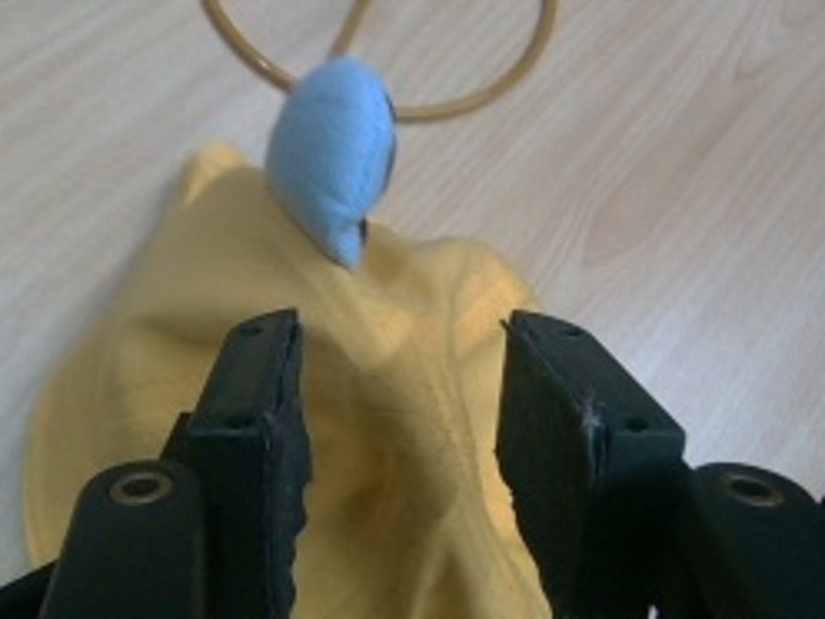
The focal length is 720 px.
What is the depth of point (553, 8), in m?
0.320
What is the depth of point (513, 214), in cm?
29.1
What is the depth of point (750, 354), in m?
0.290
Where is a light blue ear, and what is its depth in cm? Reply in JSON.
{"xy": [334, 134], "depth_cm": 12.3}
